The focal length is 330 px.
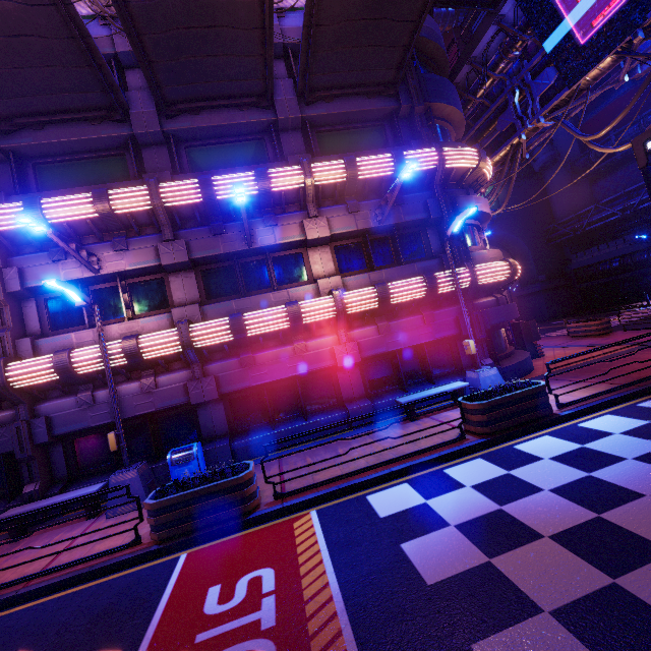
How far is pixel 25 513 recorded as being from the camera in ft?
21.2

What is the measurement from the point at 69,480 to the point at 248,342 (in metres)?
7.03

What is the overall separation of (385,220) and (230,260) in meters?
5.92

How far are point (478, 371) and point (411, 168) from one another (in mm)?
6890

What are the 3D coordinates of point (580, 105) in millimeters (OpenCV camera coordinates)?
(11351, -9810, 14500)

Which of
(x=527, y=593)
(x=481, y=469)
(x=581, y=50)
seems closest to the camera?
(x=527, y=593)

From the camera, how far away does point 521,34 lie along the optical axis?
13.7 metres

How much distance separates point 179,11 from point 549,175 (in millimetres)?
44681

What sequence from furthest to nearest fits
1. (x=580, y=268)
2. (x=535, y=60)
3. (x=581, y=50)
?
1. (x=580, y=268)
2. (x=535, y=60)
3. (x=581, y=50)

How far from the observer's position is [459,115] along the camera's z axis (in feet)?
47.9

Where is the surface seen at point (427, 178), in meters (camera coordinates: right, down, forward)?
(3.95, -5.68, 12.59)

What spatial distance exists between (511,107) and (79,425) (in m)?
22.2

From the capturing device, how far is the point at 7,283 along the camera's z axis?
32.8 ft

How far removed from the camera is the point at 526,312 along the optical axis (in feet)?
134

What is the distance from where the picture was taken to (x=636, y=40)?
10.7m

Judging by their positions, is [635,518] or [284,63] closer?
[635,518]

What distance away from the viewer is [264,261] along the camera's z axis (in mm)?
12250

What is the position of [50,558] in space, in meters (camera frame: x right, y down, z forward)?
(-5.97, 5.07, 7.06)

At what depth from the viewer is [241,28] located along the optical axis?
9555 mm

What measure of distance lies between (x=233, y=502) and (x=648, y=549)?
6591 millimetres

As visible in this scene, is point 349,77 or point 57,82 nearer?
point 57,82

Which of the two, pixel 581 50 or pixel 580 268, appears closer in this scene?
pixel 581 50

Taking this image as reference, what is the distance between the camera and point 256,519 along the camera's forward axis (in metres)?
6.77
